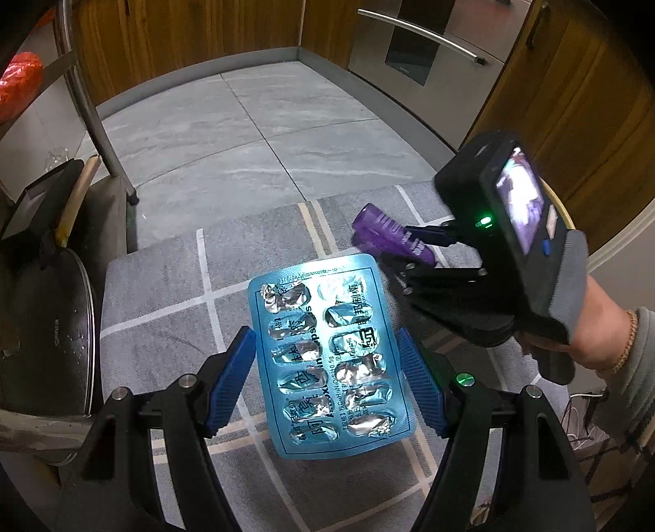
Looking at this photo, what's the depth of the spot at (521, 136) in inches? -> 15.3
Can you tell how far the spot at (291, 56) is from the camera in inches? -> 40.1
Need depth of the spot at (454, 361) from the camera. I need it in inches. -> 8.5
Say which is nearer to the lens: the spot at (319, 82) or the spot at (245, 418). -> spot at (245, 418)
